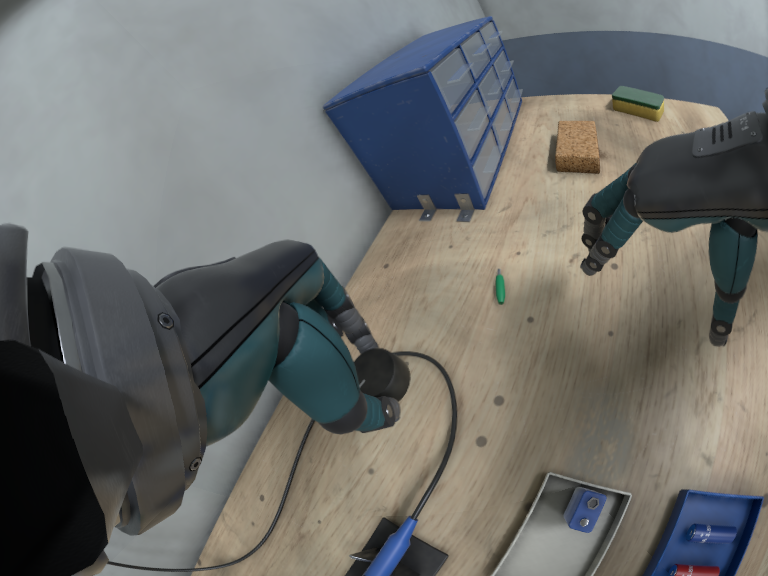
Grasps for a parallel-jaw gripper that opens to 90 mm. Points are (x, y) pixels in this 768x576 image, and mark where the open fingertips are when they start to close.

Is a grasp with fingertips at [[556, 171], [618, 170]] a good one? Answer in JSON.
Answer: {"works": false, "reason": "off_balance"}

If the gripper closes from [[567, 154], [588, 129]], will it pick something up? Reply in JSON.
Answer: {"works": false, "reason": "finger_hits_object"}

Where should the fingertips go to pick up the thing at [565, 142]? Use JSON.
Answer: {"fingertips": [[552, 149], [604, 151]]}

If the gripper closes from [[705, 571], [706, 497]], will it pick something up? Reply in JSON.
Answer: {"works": false, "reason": "blocked"}

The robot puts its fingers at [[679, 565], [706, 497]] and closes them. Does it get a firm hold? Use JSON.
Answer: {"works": false, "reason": "blocked"}

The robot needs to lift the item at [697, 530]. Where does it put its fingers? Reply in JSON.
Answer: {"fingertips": [[699, 554], [716, 510]]}

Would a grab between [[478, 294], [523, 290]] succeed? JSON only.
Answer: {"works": true}

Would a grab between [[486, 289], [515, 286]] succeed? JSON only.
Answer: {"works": true}

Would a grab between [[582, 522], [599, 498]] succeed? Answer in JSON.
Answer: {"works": false, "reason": "too_narrow"}

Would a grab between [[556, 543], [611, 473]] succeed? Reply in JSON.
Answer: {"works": true}

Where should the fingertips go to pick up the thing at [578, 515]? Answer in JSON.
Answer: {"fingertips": [[557, 500], [606, 513]]}

